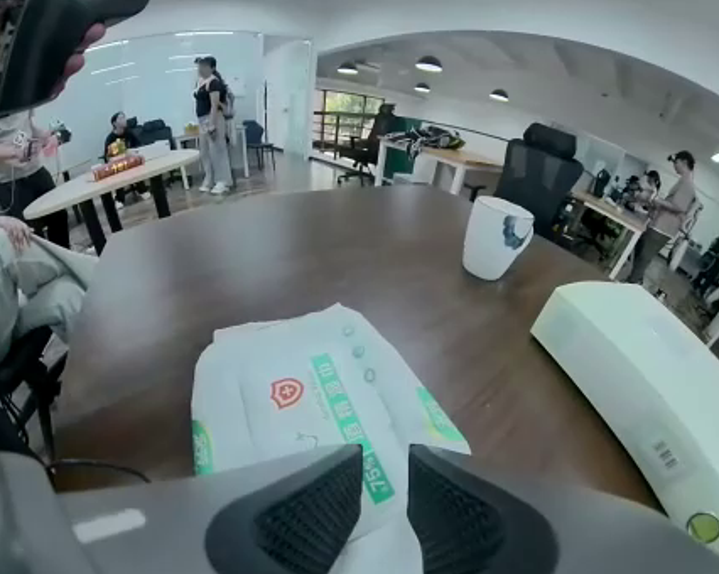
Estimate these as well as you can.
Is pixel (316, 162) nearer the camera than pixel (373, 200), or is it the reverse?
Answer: pixel (373, 200)
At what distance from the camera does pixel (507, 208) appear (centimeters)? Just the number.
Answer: 28
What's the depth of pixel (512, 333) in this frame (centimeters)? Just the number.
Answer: 24
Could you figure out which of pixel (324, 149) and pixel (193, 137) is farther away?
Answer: pixel (324, 149)
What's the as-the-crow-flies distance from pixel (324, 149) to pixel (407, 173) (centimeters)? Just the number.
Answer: 301
